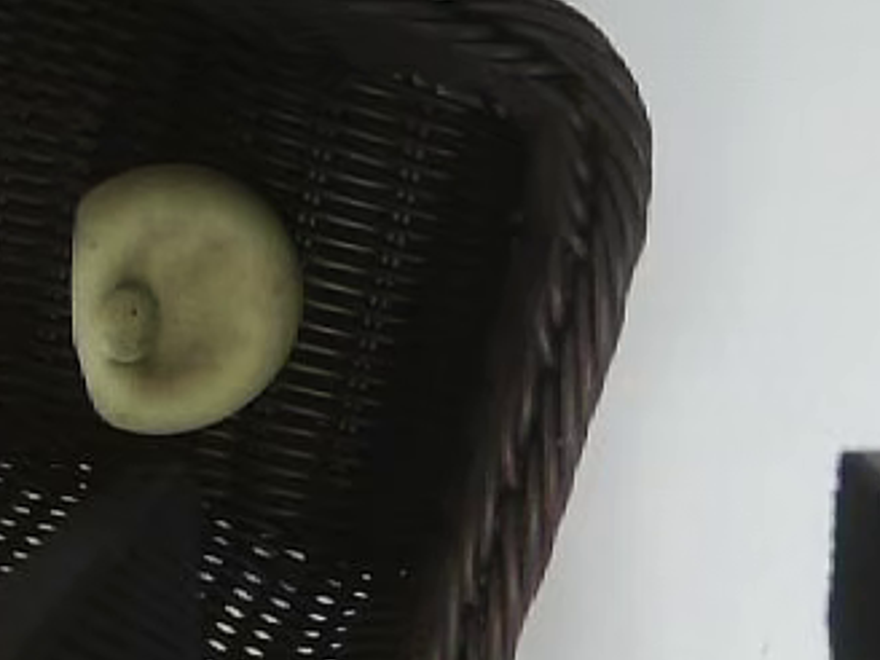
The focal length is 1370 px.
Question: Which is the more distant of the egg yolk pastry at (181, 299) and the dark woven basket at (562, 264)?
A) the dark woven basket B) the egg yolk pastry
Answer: B

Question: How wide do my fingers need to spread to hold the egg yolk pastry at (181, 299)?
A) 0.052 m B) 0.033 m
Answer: A

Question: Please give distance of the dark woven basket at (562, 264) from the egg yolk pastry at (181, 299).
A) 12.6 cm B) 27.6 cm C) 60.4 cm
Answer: A

